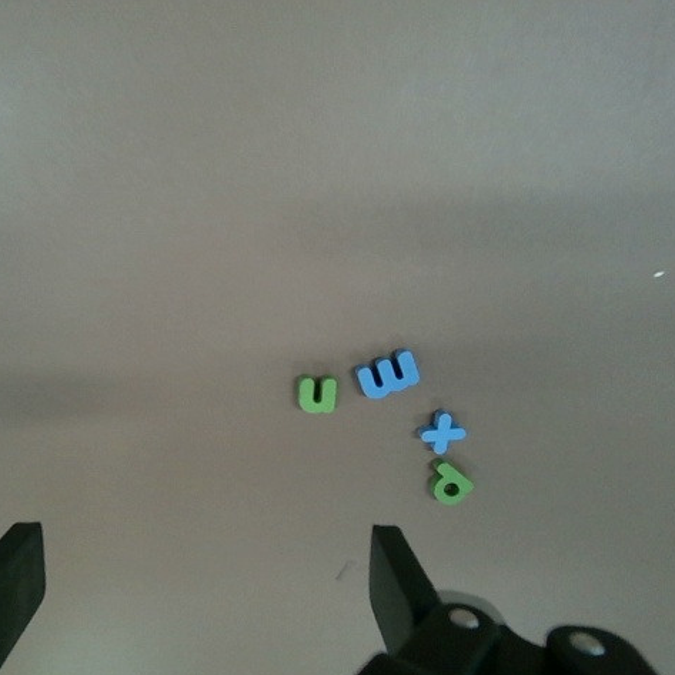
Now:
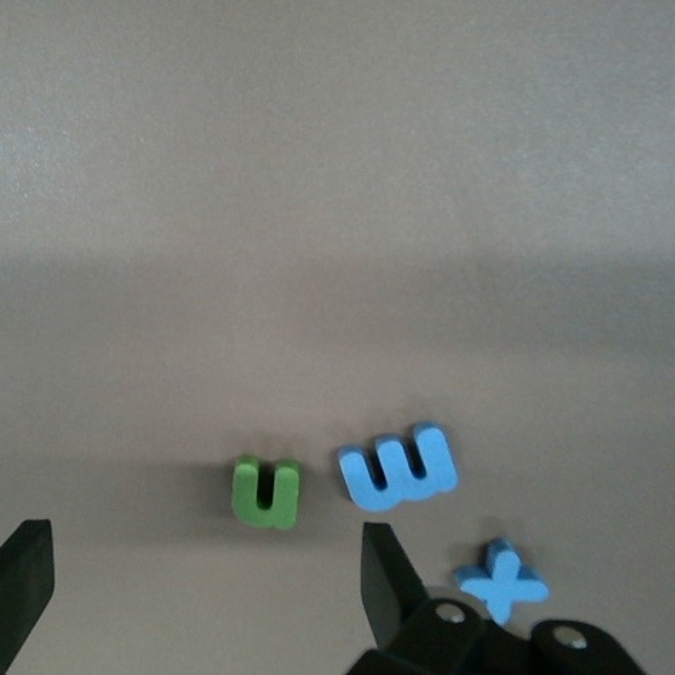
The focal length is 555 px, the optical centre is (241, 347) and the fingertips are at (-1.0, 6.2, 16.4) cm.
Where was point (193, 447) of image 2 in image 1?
[275, 371]
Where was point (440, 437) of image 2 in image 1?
[410, 356]
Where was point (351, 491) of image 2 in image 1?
[364, 389]
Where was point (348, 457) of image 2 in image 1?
[362, 370]
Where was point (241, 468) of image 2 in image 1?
[304, 382]
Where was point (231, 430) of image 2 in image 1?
[295, 360]
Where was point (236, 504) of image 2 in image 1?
[301, 401]
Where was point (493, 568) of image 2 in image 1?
[437, 424]
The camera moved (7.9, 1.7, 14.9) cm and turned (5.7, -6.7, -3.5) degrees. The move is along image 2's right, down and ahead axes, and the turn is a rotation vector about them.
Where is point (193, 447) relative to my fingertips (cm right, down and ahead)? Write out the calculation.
Same point in image 1: (275, 371)
Lens distortion: small
With the camera's turn undone = (275, 371) rotated by (-5.7, 6.7, 3.5) degrees = (338, 432)
Disparity in x = 338 - 193 = 145 px
Pixels from centre = 338 - 241 = 97 px
Depth = (focal length * move right - pixels from centre * move ahead) / disparity = (555 * 7.9 - 97 * 14.9) / 145 = (4384.5 - 1445.3) / 145 = 2939.2 / 145 = 20.3 cm
Right of the camera = (x - centre x) * depth / focal length = (193 - 241) * 20.3 / 555 = -1.8 cm
Down from the camera = (y - centre y) * depth / focal length = (447 - 347) * 20.3 / 555 = 3.7 cm
From the fingertips = (right, down, depth) - fingertips = (-1.8, 3.7, 20.3) - (-1.0, 6.2, 16.4) = (-0.8, -2.5, 3.9) cm
Would the fingertips close on that exact spot? no
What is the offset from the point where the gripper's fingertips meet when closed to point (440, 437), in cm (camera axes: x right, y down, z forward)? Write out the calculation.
Same point in image 1: (410, 356)
Lens distortion: small
With the camera's turn undone = (410, 356) rotated by (-5.7, 6.7, 3.5) degrees = (483, 426)
Disparity in x = 483 - 440 = 43 px
Pixels from centre = 483 - 241 = 242 px
Depth = (focal length * move right - pixels from centre * move ahead) / disparity = (555 * 7.9 - 242 * 14.9) / 43 = (4384.5 - 3605.8) / 43 = 778.7 / 43 = 18.1 cm
Right of the camera = (x - centre x) * depth / focal length = (440 - 241) * 18.1 / 555 = 6.5 cm
Down from the camera = (y - centre y) * depth / focal length = (437 - 347) * 18.1 / 555 = 2.9 cm
From the fingertips = (right, down, depth) - fingertips = (6.5, 2.9, 18.1) - (-1.0, 6.2, 16.4) = (7.5, -3.3, 1.7) cm
Would the fingertips close on that exact spot? no
